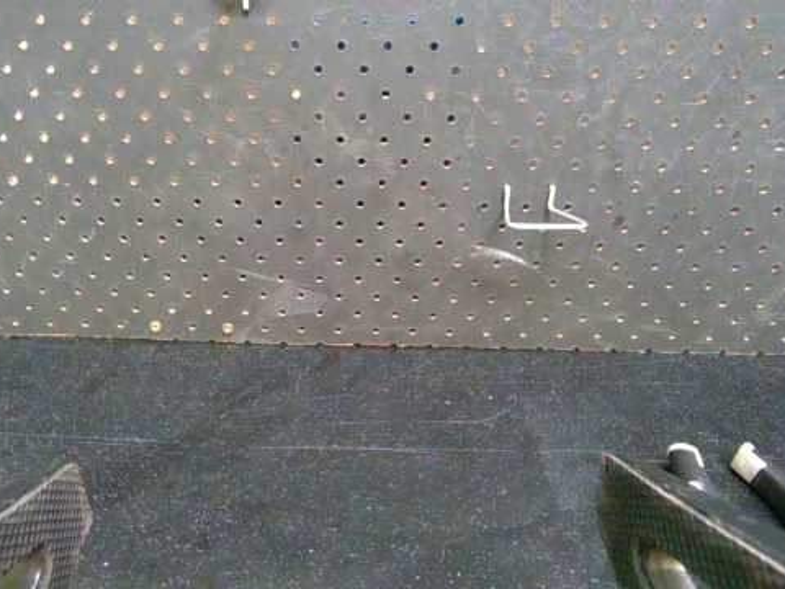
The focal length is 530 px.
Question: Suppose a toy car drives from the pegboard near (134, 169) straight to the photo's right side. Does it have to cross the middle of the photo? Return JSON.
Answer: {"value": "yes"}

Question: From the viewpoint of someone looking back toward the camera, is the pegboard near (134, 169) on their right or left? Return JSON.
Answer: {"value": "right"}

